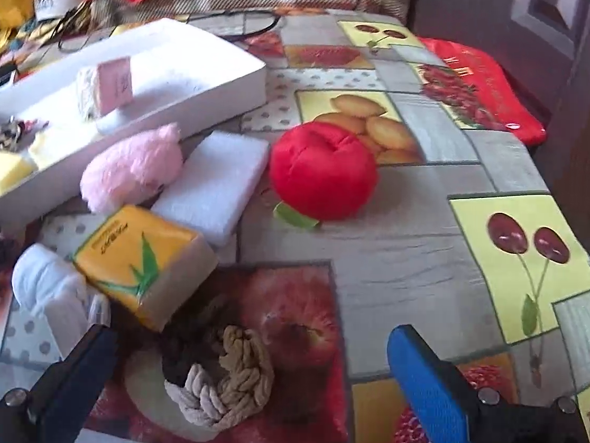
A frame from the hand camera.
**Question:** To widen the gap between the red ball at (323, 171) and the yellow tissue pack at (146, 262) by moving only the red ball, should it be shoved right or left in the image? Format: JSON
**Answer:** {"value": "right"}

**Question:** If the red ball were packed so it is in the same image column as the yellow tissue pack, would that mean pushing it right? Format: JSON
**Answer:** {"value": "no"}

